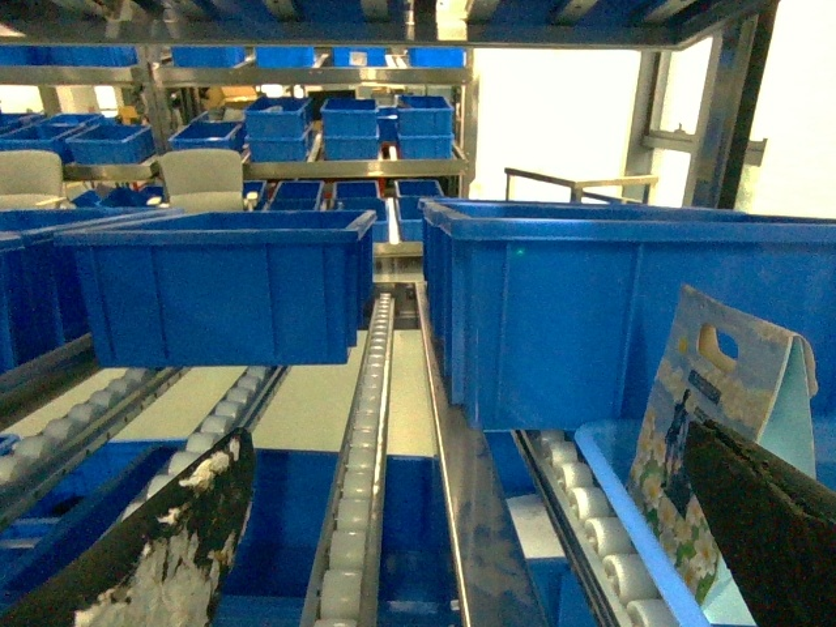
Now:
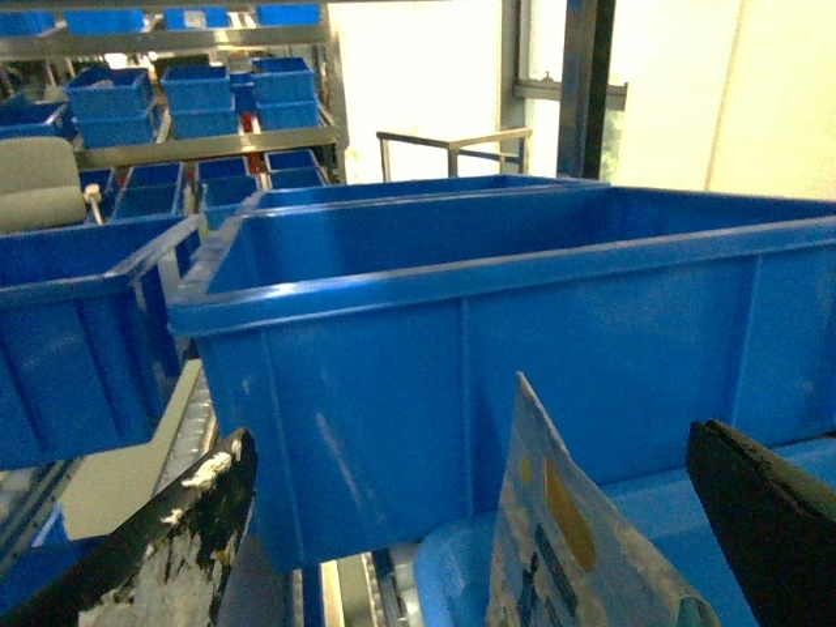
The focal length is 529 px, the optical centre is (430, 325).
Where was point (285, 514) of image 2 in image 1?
[491, 383]
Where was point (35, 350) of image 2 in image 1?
[287, 279]
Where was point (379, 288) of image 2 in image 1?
[588, 227]
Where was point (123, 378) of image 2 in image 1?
[338, 310]
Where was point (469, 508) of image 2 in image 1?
[618, 408]
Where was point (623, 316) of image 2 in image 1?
[754, 279]
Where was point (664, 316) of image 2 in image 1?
[787, 285]
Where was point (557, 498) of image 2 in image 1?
[711, 342]
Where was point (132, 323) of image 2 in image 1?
[350, 271]
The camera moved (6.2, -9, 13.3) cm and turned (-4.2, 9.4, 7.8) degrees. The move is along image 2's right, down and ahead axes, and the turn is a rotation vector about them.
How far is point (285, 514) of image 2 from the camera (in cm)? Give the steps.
Match in image 1: (491, 383)
Lens distortion: small
Corrected for the turn = (491, 383) rotated by (4.2, -9.4, -7.8) degrees = (409, 341)
Shift in y = 341 - 514 = -173 px
Pixels from centre = 341 - 325 = 16 px
Depth = (focal length · move down - pixels from centre · move ahead) / shift = (529 · (-9) - 16 · 13.3) / (-173) = (-4761 - 212.8) / (-173) = -4973.8 / (-173) = 28.8 cm
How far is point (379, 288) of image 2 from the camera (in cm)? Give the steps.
Match in image 1: (588, 227)
Lens distortion: small
Corrected for the turn = (588, 227) rotated by (4.2, -9.4, -7.8) degrees = (482, 176)
Shift in y = 176 - 288 = -112 px
Pixels from centre = 176 - 325 = -149 px
Depth = (focal length · move down - pixels from centre · move ahead) / shift = (529 · (-9) - (-149) · 13.3) / (-112) = (-4761 - (-1981.7)) / (-112) = -2779.3 / (-112) = 24.8 cm
